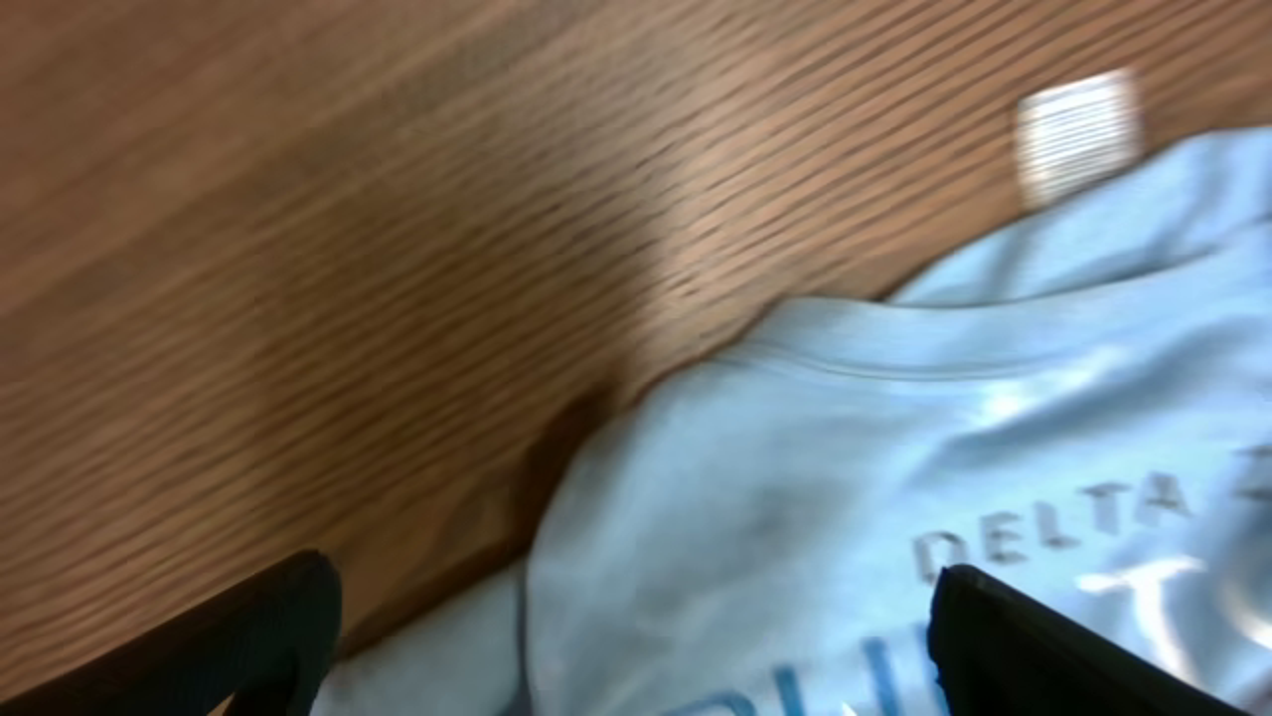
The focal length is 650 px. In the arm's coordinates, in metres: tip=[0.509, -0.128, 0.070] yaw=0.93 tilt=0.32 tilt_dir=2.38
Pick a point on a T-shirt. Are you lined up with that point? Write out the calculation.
T-shirt: pixel (1008, 420)
Going straight down, the gripper lands at: (624, 451)
Gap right in the picture: about 0.101 m
Gap up in the picture: about 0.008 m
Picture right, in the arm's axes = (cos(yaw), sin(yaw)) = (cos(0.93), sin(0.93)) = (0.598, 0.802)
Picture up, in the arm's axes = (-sin(yaw), cos(yaw)) = (-0.802, 0.598)
Move = gap right * picture right + gap up * picture up = 0.101 * (0.598, 0.802) + 0.008 * (-0.802, 0.598) = (0.054, 0.086) m
Target = tip + move = (0.509, -0.128) + (0.054, 0.086) = (0.563, -0.042) m
Length of the move = sqrt(0.054^2 + 0.086^2) = 0.102 m
Lined up (within 0.02 m)? 0.102 >= 0.02, so no
